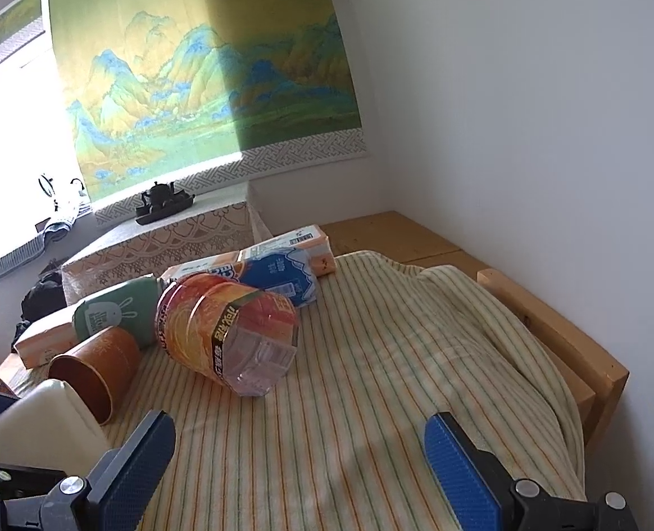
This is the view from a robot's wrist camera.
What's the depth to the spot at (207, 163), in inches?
Around 64.2 in.
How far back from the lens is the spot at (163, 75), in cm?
Around 141.4 cm.
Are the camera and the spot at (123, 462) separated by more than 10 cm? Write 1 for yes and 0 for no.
0
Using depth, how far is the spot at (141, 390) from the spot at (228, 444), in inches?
Around 5.1 in.
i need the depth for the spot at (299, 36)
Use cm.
Around 149.2 cm.
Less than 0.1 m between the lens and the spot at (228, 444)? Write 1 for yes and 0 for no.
0
